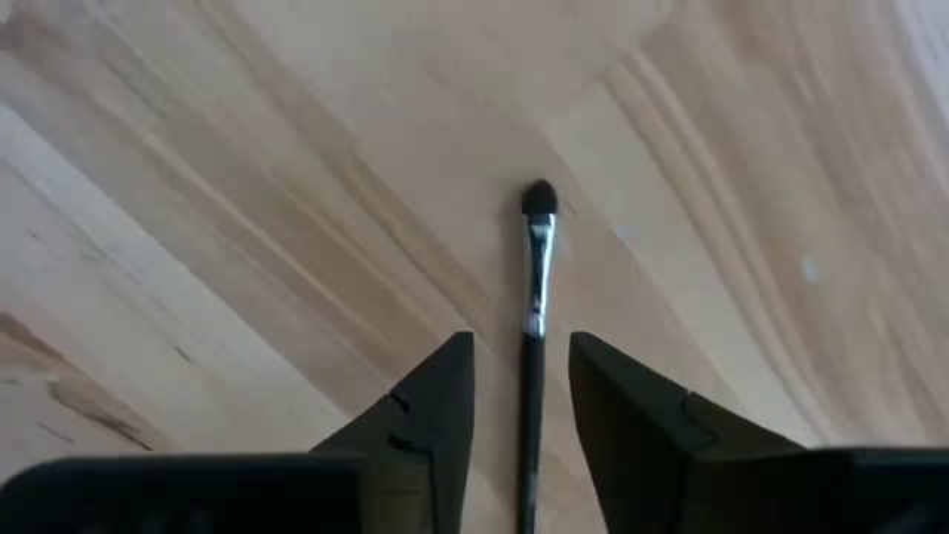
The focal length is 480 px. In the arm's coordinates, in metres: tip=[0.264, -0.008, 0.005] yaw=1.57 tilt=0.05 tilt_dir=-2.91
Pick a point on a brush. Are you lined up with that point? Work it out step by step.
Brush: pixel (533, 318)
Where the gripper would land: (523, 319)
Error right in the image ≈ 0.003 m
Error up in the image ≈ 0.001 m
Image right, in the arm's axes = (cos(yaw), sin(yaw)) = (cos(1.57), sin(1.57)) = (0.001, 1.000)
Image up, in the arm's axes = (-sin(yaw), cos(yaw)) = (-1.000, 0.001)
Move = error right × image right + error up × image up = 0.003 × (0.001, 1.000) + 0.001 × (-1.000, 0.001) = (-0.001, 0.003) m
Target = tip + move = (0.264, -0.008) + (-0.001, 0.003) = (0.263, -0.005) m
Length of the move = √((-0.001)² + 0.003²) = 0.003 m
Lined up (within 0.02 m)? 0.003 < 0.02, so yes
